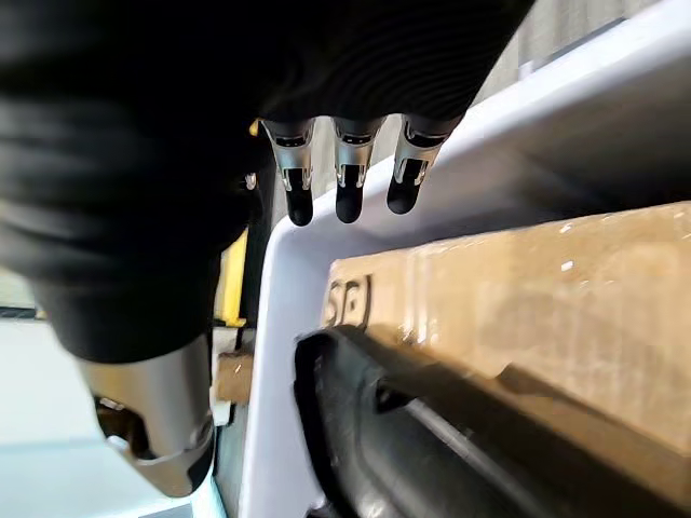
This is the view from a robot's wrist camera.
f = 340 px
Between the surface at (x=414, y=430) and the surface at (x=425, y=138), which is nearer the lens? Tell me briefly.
Closer: the surface at (x=425, y=138)

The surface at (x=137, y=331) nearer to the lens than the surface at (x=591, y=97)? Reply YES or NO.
YES

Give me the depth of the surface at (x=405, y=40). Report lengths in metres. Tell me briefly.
Roughly 0.060 meters.

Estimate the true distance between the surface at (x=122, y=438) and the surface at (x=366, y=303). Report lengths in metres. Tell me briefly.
Estimated: 0.181 meters.

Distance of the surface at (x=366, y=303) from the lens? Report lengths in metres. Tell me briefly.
0.241 meters, roughly.

